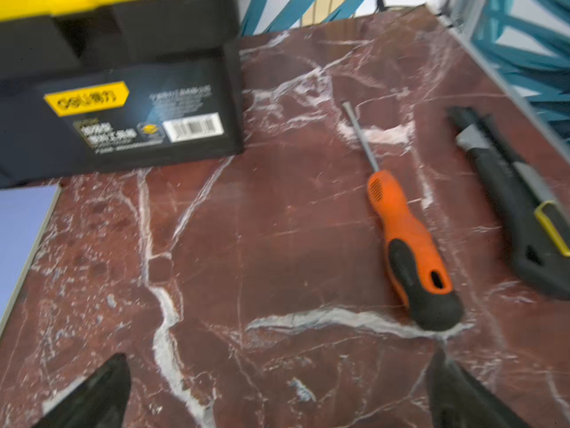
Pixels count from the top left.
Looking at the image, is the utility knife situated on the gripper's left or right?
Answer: right
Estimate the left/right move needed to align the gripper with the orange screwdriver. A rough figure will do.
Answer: 75 millimetres right
